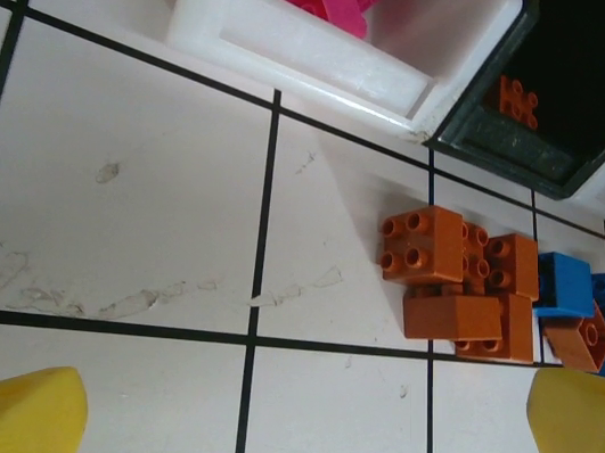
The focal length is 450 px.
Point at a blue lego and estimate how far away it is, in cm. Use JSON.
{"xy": [565, 277], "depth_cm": 24.7}
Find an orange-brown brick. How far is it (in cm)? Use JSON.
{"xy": [423, 239], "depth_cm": 19.9}
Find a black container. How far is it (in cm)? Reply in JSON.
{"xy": [572, 46], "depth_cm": 27.3}
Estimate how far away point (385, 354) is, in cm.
20.8
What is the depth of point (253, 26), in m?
0.153
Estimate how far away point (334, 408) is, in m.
0.188
